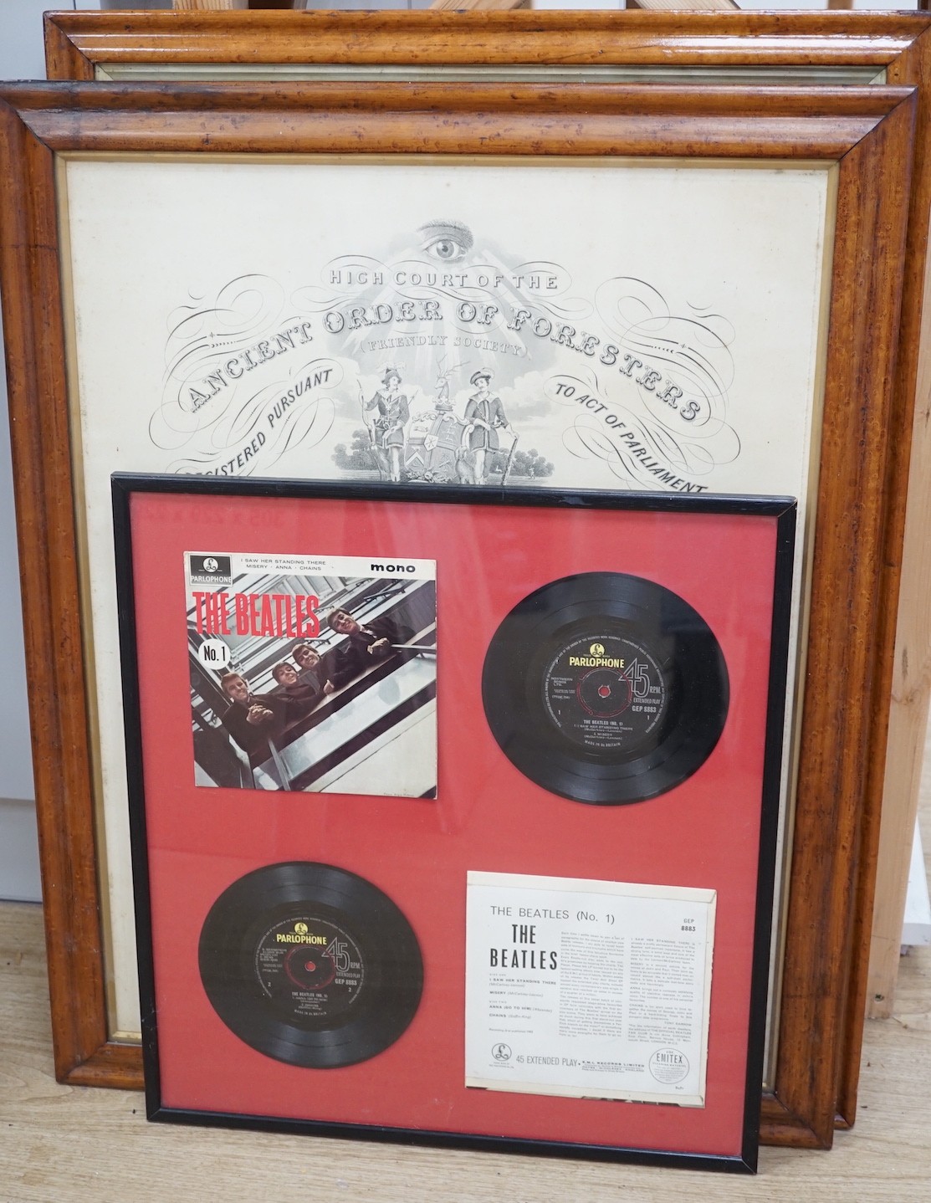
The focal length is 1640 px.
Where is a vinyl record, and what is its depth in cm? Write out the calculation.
Location: (606, 688)
Opposite edges: (485, 662), (725, 714)
Apparent size = √((725 - 485)² + (714 - 662)²) = 246 px
Actual size ≈ 17.4 cm
Distance from the camera = focal length × actual size / apparent size = 1640 × 17.4 / 246 = 116.0 cm
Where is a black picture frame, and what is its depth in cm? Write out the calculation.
Location: (507, 508)
Opposite edges: (271, 483), (694, 1167)
Apparent size = √((694 - 271)² + (1167 - 483)²) = 804 px
Actual size ≈ 57.7 cm
Distance from the camera = focal length × actual size / apparent size = 1640 × 57.7 / 804 = 117.7 cm
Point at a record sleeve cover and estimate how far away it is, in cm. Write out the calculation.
Location: (313, 673)
Opposite edges: (188, 606), (436, 738)
Apparent size = √((436 - 188)² + (738 - 606)²) = 281 px
Actual size ≈ 20.3 cm
Distance from the camera = focal length × actual size / apparent size = 1640 × 20.3 / 281 = 118.5 cm
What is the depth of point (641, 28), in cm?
108.5
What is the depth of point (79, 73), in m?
1.143
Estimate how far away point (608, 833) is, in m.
1.183
